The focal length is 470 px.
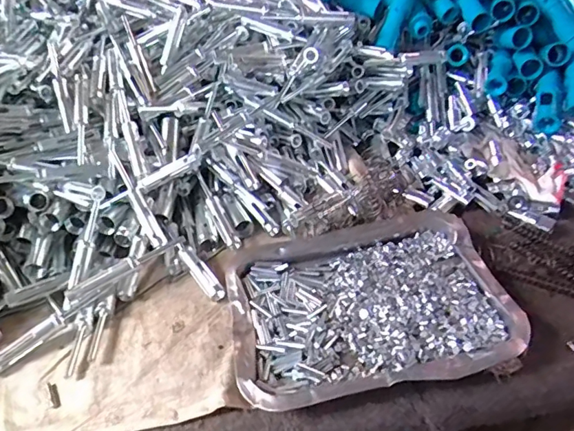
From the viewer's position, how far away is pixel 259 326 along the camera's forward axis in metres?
0.45

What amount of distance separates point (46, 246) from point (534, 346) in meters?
0.52

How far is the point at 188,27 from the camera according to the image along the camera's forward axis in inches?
26.86

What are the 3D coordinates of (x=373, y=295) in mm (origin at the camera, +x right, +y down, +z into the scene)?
(87, 80, 472)

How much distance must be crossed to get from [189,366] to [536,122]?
54.7 centimetres

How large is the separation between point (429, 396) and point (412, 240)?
177 millimetres

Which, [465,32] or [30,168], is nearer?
[30,168]

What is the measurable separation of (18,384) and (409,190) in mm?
470

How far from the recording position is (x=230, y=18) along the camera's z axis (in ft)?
2.21

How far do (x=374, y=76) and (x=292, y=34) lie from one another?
0.14m

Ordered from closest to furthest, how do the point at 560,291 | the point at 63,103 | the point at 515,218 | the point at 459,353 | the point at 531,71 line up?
the point at 459,353, the point at 560,291, the point at 515,218, the point at 63,103, the point at 531,71

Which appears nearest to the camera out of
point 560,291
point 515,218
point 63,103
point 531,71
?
point 560,291

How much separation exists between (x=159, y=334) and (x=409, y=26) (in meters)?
0.54

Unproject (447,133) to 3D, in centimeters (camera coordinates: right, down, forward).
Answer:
(22.5, -11.5, 66.0)

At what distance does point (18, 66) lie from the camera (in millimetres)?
574

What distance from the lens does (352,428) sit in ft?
1.27

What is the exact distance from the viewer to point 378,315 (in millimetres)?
449

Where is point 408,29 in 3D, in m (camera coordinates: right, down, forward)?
(0.177, -0.272, 0.687)

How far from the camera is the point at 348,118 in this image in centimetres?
67.5

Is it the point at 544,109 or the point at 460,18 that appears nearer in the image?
the point at 544,109

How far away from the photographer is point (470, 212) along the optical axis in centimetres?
56.7

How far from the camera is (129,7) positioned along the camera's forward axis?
2.236 feet
